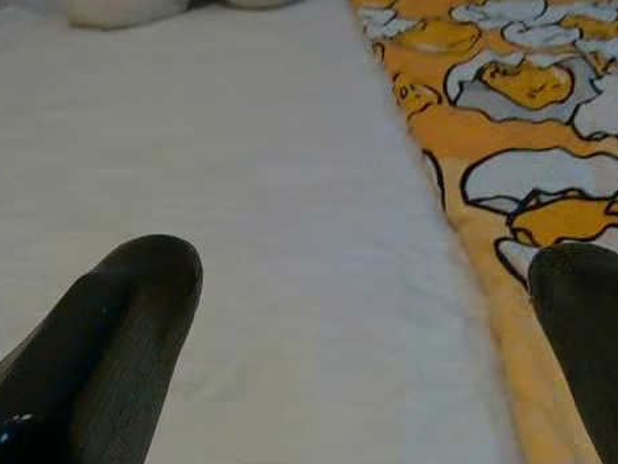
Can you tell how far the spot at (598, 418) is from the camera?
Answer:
83 mm
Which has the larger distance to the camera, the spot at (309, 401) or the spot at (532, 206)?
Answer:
the spot at (532, 206)
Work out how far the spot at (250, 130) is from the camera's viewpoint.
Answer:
597 mm
